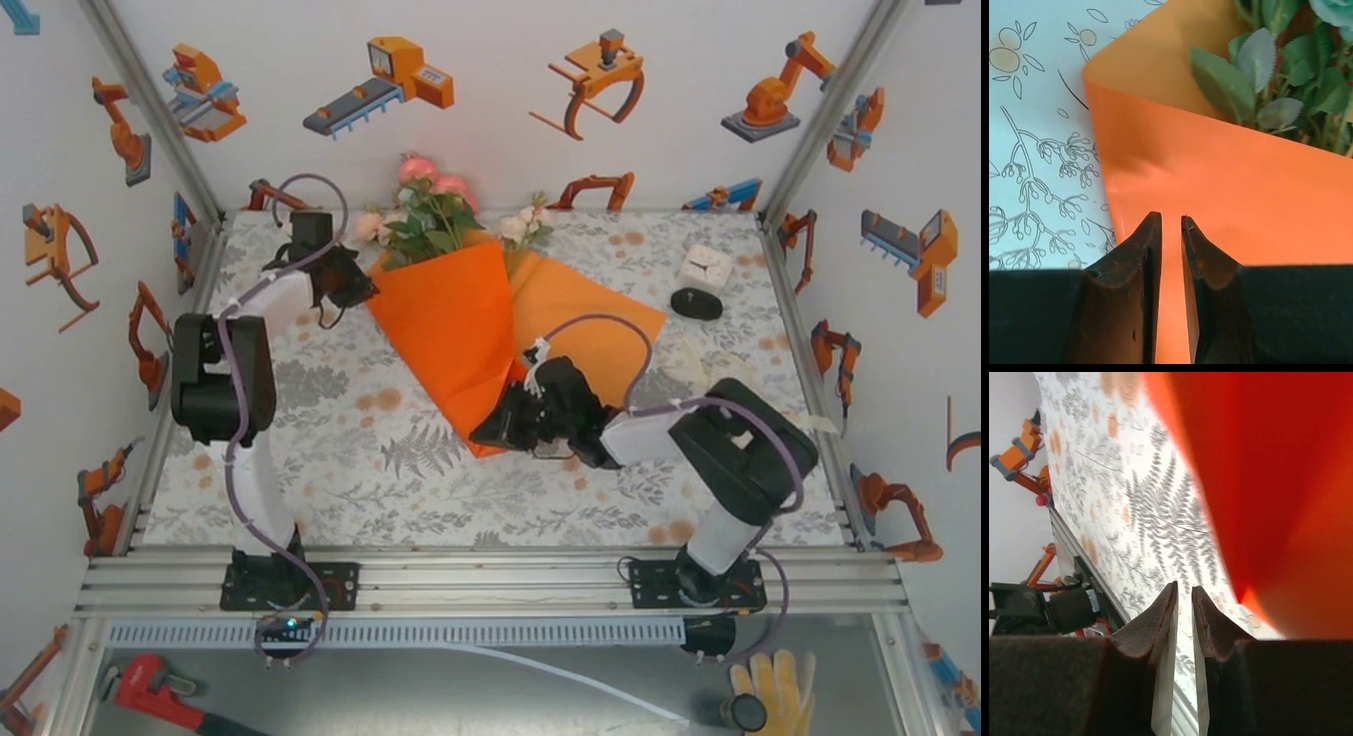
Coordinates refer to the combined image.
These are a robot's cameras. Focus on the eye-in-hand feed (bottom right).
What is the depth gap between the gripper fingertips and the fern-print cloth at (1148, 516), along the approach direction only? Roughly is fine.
Around 10cm to go.
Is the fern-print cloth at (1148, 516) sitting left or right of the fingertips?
I'm going with left.
